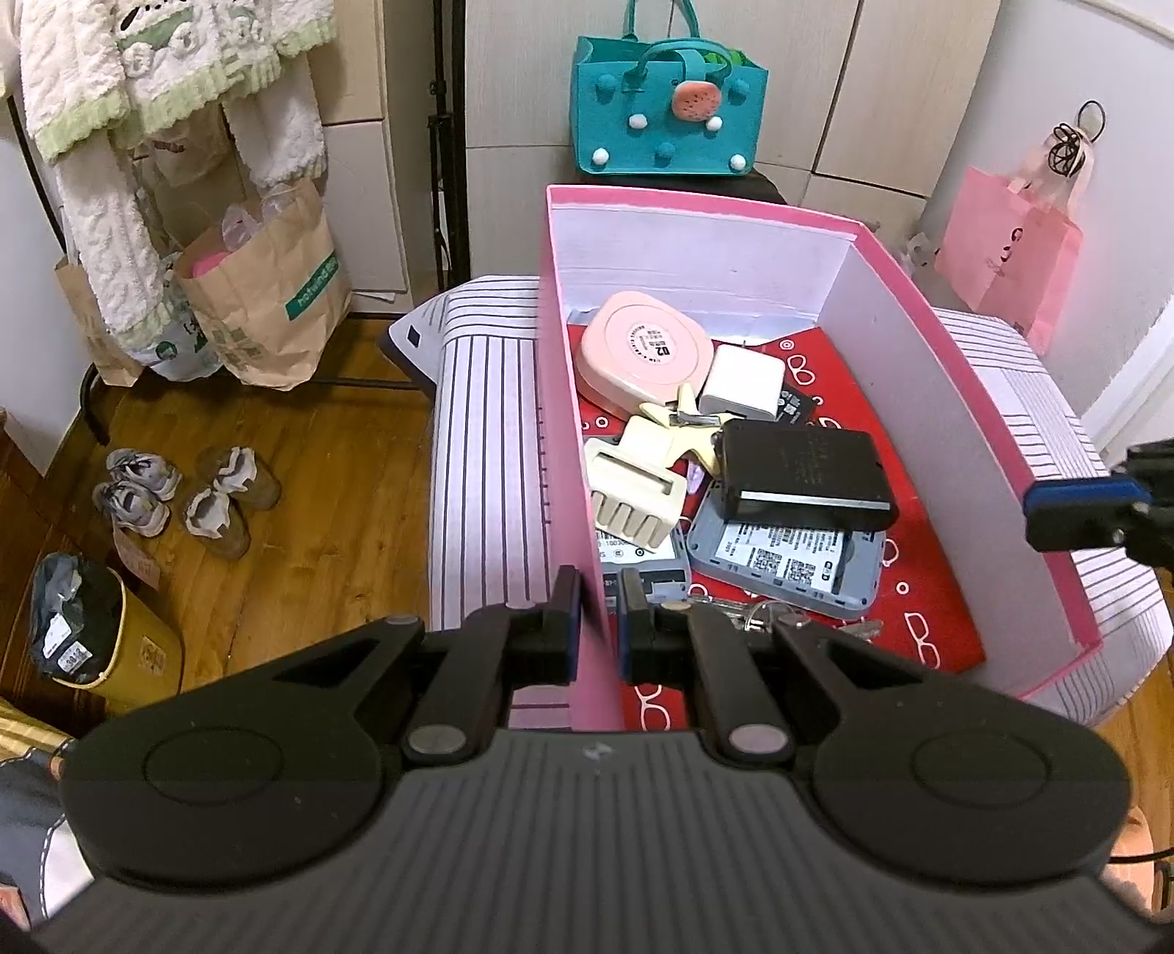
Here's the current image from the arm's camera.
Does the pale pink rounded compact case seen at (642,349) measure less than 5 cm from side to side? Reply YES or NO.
NO
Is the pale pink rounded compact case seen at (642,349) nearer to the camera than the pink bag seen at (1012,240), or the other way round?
the pale pink rounded compact case
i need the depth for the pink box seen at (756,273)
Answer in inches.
13.0 in
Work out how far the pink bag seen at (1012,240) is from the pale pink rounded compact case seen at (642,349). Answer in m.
0.940 m
